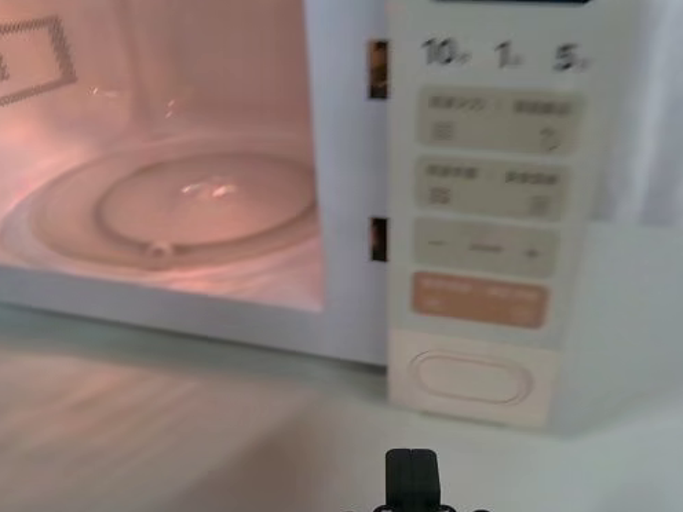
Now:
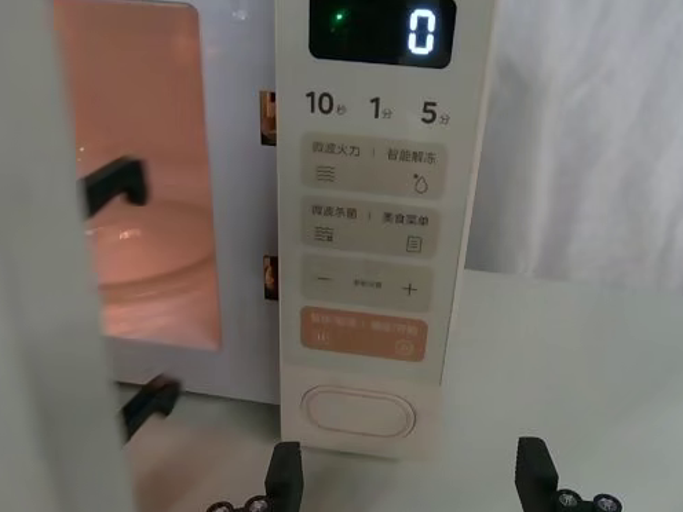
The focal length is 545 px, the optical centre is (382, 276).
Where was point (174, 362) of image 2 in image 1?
[276, 322]
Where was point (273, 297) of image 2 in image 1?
[380, 259]
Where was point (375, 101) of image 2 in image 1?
[502, 46]
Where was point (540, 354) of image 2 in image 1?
[651, 311]
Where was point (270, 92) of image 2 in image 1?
[378, 41]
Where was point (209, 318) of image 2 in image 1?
[310, 278]
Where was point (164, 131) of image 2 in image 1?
[248, 81]
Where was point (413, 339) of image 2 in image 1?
[532, 305]
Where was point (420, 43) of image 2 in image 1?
out of view
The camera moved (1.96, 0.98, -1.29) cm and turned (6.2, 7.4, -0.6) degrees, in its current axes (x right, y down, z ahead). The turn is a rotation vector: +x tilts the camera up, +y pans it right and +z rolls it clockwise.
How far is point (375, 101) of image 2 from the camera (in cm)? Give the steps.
Same point in image 1: (502, 46)
Lens distortion: small
With the camera's turn undone = (502, 46) rotated by (-6.2, -7.4, 0.6) degrees = (429, 117)
Parallax in x = 429 - 375 = 54 px
Pixels from centre = 429 - 382 = 47 px
Depth = (focal length × move right - pixels from centre × move ahead) / parallax = (545 × 1.96 - 47 × (-1.29)) / 54 = (1068.2 - (-60.63)) / 54 = 1128.83 / 54 = 20.9 cm
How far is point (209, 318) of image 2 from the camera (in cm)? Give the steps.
Same point in image 1: (310, 278)
Lens distortion: small
With the camera's turn undone = (310, 278) rotated by (-6.2, -7.4, 0.6) degrees = (236, 337)
Parallax in x = 236 - 209 = 27 px
Pixels from centre = 236 - 382 = -146 px
Depth = (focal length × move right - pixels from centre × move ahead) / parallax = (545 × 1.96 - (-146) × (-1.29)) / 27 = (1068.2 - 188.34) / 27 = 879.86 / 27 = 32.6 cm
